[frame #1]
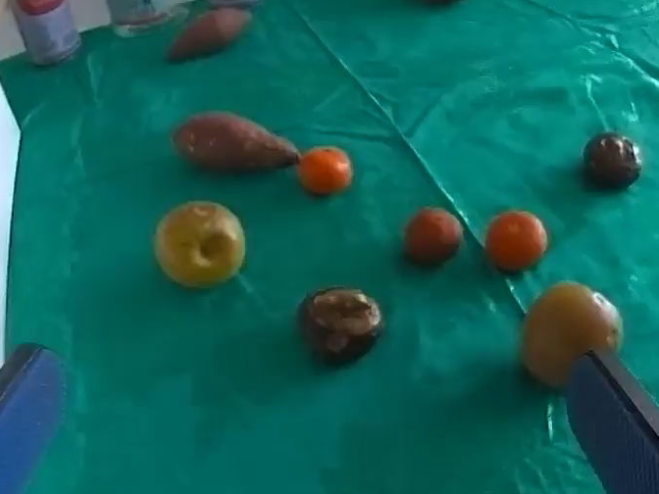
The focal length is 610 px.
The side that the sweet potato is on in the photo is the left.
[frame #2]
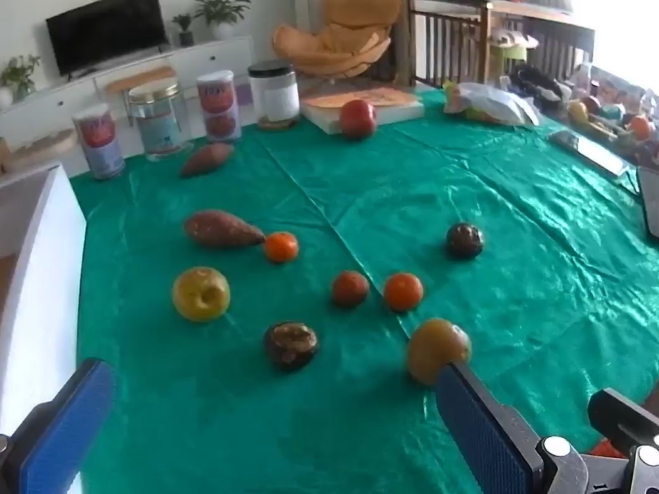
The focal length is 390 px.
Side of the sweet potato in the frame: left.
